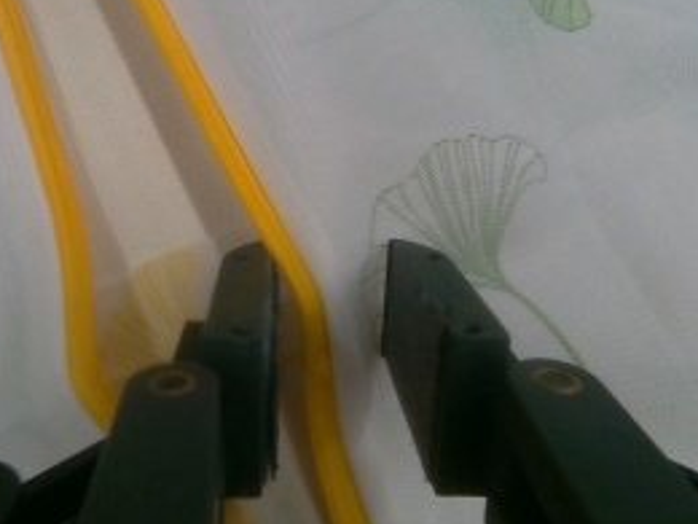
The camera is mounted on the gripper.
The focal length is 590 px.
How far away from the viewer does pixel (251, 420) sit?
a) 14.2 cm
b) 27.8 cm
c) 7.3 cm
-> c
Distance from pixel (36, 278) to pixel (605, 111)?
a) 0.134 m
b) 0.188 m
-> a
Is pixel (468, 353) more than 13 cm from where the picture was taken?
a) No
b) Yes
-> a
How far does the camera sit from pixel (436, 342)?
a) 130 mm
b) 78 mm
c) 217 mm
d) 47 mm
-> b
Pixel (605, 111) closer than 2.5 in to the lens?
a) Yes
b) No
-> b
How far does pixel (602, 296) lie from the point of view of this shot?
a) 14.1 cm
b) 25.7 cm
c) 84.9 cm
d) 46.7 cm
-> a
